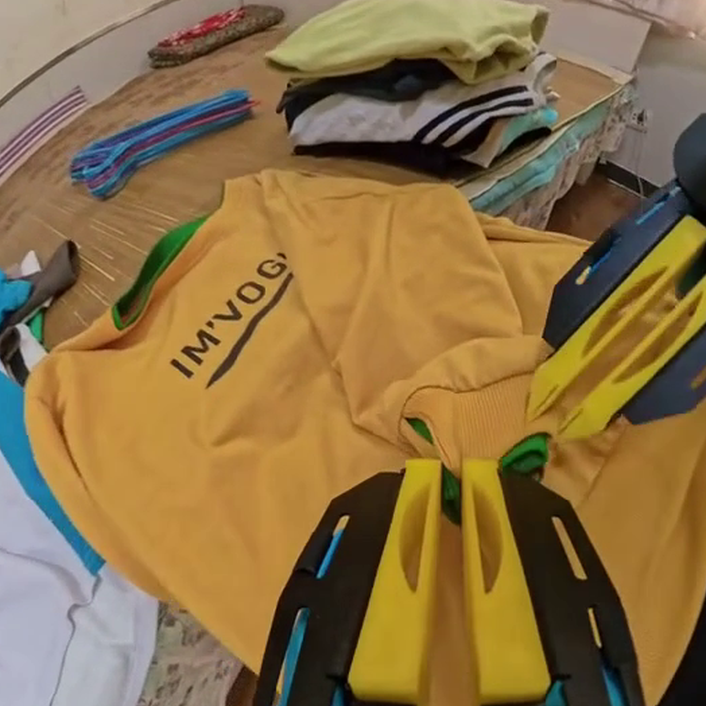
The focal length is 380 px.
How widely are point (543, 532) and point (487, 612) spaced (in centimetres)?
2.7

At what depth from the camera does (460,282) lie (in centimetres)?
31.7

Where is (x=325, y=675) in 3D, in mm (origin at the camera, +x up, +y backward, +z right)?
(-56, -52, -9)

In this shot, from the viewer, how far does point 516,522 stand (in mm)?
81

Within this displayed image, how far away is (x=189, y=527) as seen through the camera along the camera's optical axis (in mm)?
232

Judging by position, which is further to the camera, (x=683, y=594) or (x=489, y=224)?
(x=489, y=224)

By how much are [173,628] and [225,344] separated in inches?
9.93

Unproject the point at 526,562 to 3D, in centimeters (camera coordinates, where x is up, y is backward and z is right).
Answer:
(-4.6, -6.9, 3.7)

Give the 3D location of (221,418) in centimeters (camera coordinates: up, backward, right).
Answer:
(-4.5, -29.0, -10.2)

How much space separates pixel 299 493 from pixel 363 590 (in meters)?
0.183

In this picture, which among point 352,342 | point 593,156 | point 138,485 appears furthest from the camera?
point 593,156

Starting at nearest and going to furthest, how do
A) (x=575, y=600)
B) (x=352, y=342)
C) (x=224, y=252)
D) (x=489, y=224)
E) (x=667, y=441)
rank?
(x=575, y=600) → (x=667, y=441) → (x=352, y=342) → (x=489, y=224) → (x=224, y=252)

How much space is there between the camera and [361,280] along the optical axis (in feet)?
1.126

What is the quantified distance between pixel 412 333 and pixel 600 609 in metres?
0.255

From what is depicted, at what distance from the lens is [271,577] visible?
0.699 feet

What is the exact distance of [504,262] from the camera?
319 mm

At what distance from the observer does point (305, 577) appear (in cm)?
7.6

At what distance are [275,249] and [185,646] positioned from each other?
0.395m

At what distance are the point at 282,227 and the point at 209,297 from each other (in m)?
0.109

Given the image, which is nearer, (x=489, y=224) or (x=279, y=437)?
(x=279, y=437)

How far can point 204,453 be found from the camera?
0.887 feet

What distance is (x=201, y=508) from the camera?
9.48 inches

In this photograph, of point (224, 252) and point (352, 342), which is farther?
point (224, 252)
